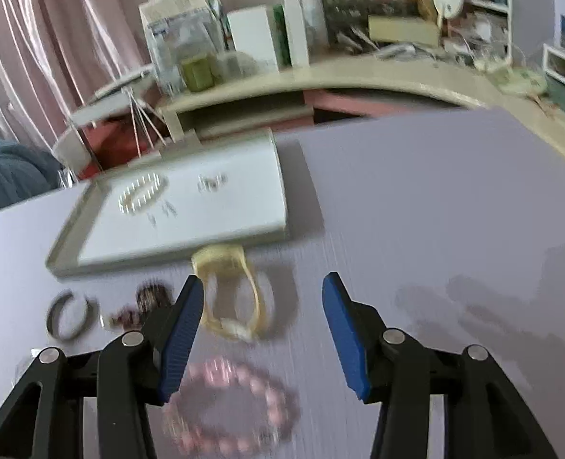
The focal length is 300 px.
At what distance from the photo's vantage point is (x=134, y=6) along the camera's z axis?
0.728 meters

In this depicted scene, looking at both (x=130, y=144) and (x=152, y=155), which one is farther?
(x=130, y=144)

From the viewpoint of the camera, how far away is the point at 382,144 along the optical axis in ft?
1.200

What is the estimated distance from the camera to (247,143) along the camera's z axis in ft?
1.308

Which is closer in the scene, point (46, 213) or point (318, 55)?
point (46, 213)

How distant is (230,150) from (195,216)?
0.124 metres

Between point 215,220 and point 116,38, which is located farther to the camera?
point 116,38

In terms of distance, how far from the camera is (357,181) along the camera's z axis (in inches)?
12.74

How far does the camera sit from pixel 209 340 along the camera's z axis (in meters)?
0.221

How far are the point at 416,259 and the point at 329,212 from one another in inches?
3.99

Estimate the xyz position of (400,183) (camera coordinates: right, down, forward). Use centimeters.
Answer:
(13.2, -4.9, 30.8)

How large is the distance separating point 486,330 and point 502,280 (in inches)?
2.06

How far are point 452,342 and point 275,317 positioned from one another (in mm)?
140

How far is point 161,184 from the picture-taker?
0.392 meters

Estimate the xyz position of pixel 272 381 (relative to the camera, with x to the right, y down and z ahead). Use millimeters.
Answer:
(-5, 109, 191)

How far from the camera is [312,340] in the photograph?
0.208 meters

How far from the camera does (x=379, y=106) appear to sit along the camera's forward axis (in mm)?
611
